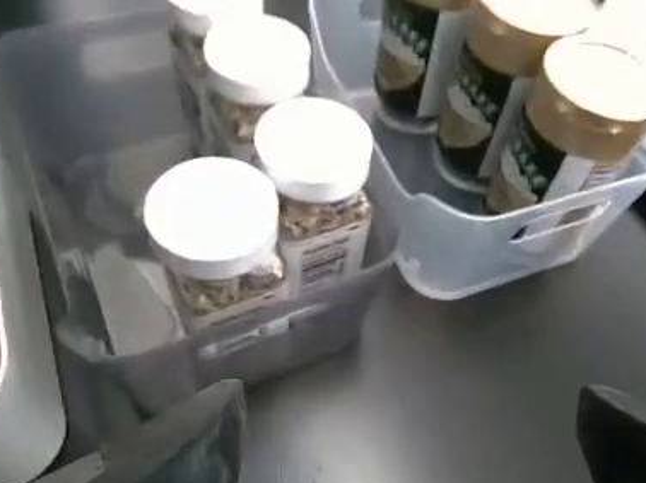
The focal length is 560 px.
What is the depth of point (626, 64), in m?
0.26
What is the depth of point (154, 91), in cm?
32.8
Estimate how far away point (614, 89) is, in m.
0.25
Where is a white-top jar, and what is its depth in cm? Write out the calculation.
Location: (211, 198)
Opposite edges: (191, 161), (249, 310)
Span in pixels = sqrt((249 - 191)**2 + (310 - 161)**2) = 160 px
Actual span ~ 5.9 cm
Depth = focal length * actual span / span in pixels = 560 * 5.9 / 160 = 20.6 cm
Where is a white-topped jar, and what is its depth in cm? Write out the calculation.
Location: (257, 50)
Opposite edges: (210, 94), (309, 81)
Span in pixels = sqrt((309 - 210)**2 + (94 - 81)**2) = 100 px
Actual span ~ 4.3 cm
Depth = focal length * actual span / span in pixels = 560 * 4.3 / 100 = 24.1 cm
